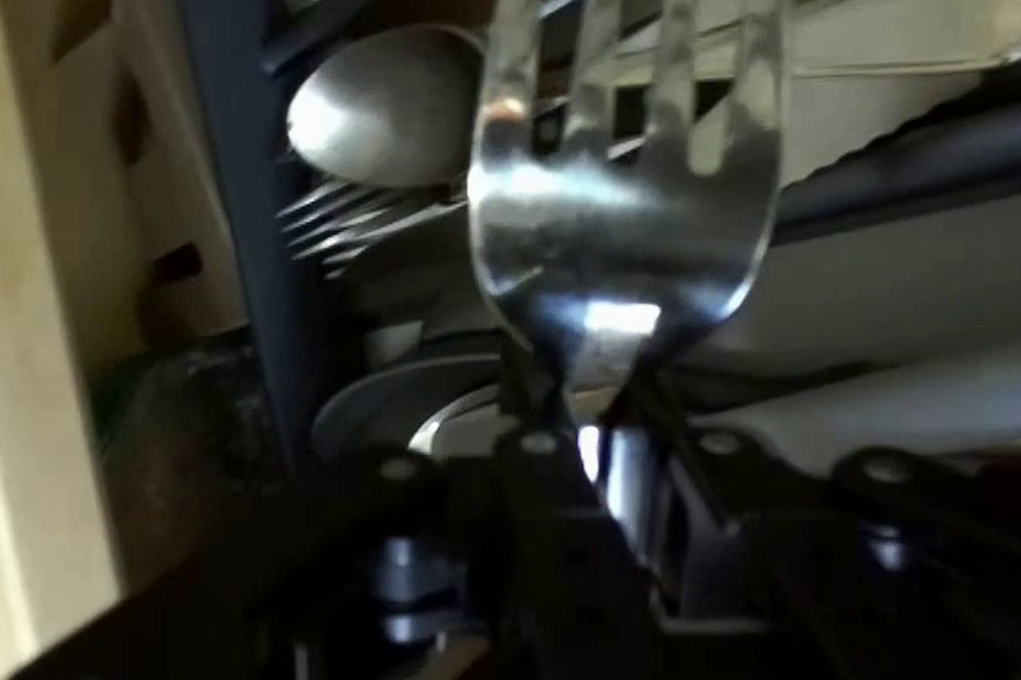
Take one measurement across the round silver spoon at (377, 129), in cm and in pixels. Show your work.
Real span ≈ 5.2 cm
Edges: (368, 185), (396, 28)
Span in pixels = sqrt((396 - 368)^2 + (185 - 28)^2) = 159 px
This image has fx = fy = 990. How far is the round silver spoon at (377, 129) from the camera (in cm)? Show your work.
Distance from the camera = focal length * real span / span in pixels = 990 * 5.2 / 159 = 32.4 cm
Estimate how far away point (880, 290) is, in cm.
25.7
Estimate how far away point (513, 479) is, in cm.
11.9
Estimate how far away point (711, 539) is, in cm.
11.1
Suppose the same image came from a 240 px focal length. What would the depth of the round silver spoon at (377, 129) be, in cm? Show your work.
Distance from the camera = focal length * real span / span in pixels = 240 * 5.2 / 159 = 7.8 cm
